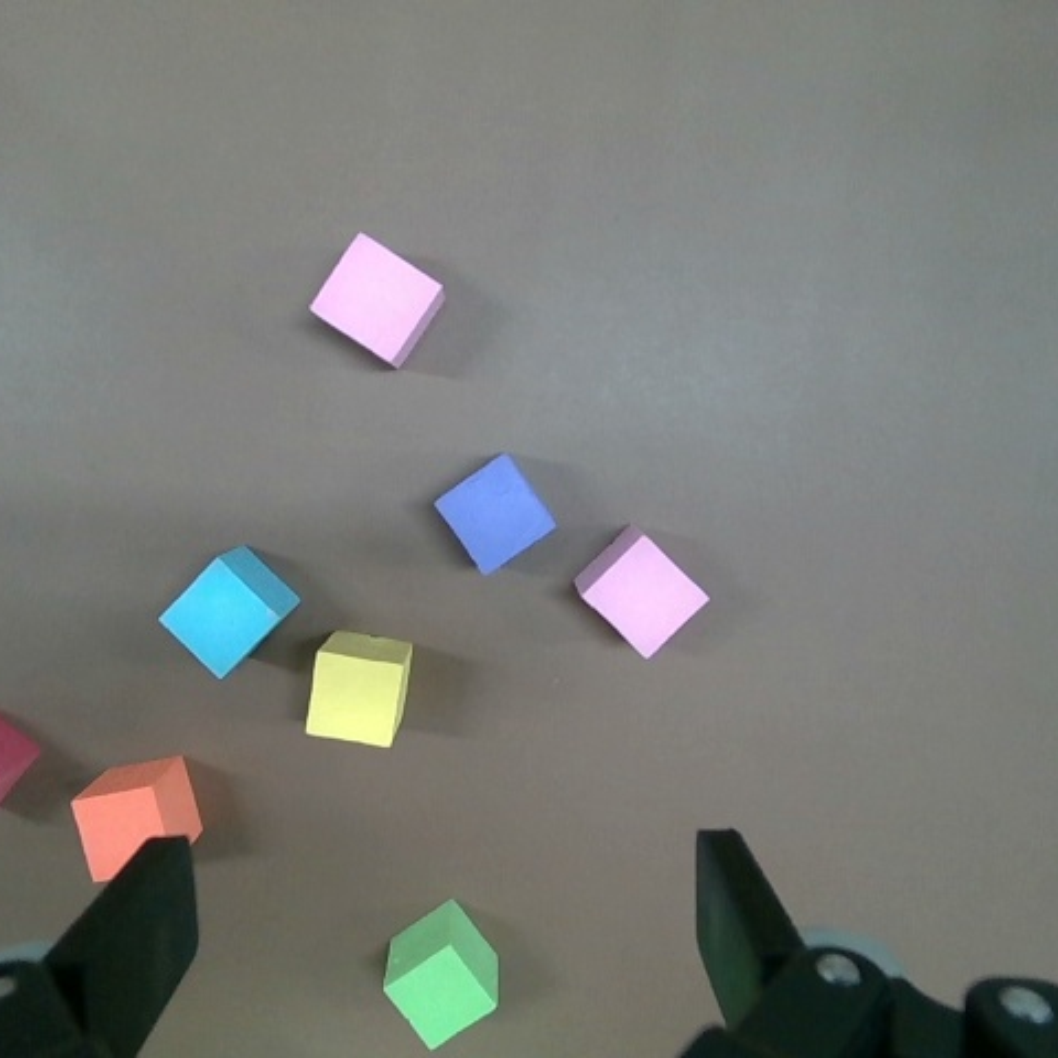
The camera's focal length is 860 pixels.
The true width of the light blue block at 236,600 is seventy-four millimetres.
The vector from the light blue block at 236,600 to the orange block at 137,803 has a length of one hundred sixty-two millimetres.
From the viewpoint of this photo, the light blue block at 236,600 is five hundred sixty-four millimetres away.
By my estimate, the orange block at 137,803 is five hundred eighty-four millimetres from the camera.
The range from the camera to the green cube at 441,968 is six hundred five millimetres.
